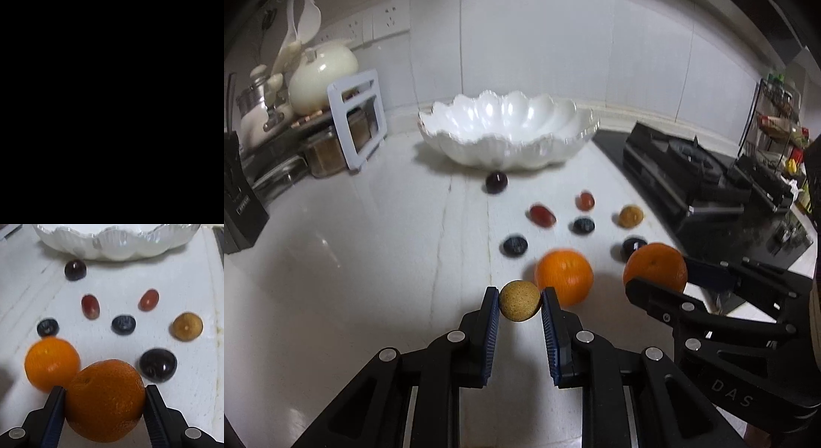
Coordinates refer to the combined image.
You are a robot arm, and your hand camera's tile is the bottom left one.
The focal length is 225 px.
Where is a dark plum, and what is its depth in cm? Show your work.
Pixel: (158, 365)
Opposite edges: (142, 354), (173, 375)
Size in pixels = √((173 − 142)² + (375 − 354)²) = 37 px
True size ≈ 2.9 cm
Depth = focal length × true size / size in pixels = 225 × 2.9 / 37 = 17.6 cm
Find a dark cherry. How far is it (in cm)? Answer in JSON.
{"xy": [75, 270], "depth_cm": 27.4}
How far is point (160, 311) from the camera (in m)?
0.23
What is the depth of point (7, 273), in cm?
33.0
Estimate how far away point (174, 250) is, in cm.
31.7
